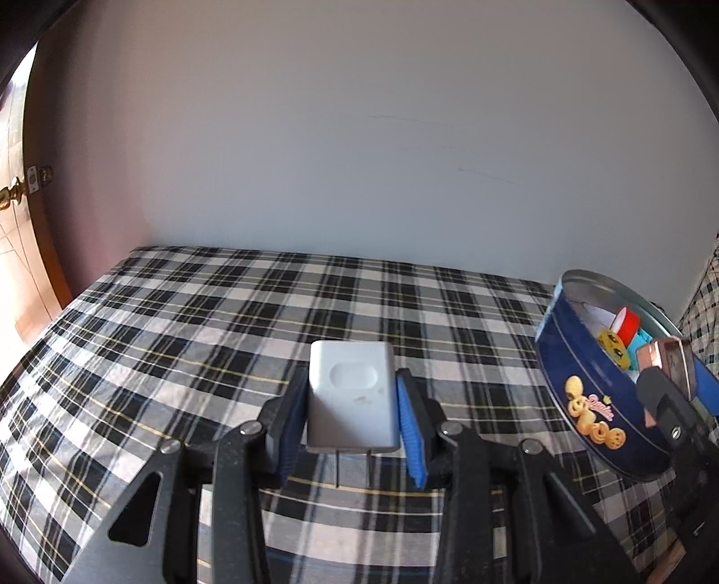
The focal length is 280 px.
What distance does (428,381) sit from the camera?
20.1 cm

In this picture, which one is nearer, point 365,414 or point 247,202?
point 365,414

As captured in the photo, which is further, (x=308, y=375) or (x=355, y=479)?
(x=355, y=479)

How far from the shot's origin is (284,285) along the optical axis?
30.0cm

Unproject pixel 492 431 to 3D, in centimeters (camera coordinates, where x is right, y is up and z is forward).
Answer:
(9.9, -8.8, 16.2)

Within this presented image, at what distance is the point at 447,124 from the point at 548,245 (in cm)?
22.5

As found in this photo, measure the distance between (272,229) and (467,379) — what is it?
12.05 inches

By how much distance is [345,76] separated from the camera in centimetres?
23.9

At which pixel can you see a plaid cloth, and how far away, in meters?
[225,324], 0.240 meters

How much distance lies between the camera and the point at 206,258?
1.147ft

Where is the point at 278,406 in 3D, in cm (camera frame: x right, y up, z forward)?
(-2.5, -3.4, 8.8)

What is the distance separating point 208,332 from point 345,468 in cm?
16.9

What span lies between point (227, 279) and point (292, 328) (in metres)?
0.12

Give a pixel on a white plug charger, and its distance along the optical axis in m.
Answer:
(352, 395), 0.103 m

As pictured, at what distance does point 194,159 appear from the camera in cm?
30.7

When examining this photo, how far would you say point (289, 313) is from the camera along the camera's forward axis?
0.852ft

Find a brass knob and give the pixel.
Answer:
[11,198]

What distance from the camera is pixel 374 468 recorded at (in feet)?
0.47

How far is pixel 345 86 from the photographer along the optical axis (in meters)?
0.25

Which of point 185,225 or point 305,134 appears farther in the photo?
point 185,225
